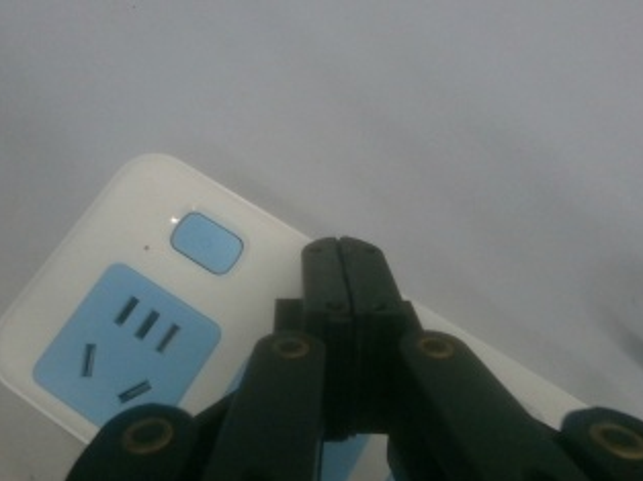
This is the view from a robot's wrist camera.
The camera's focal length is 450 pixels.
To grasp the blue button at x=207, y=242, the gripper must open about 1 centimetre.
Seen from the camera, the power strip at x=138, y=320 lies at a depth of 11 centimetres.
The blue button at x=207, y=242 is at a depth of 12 centimetres.
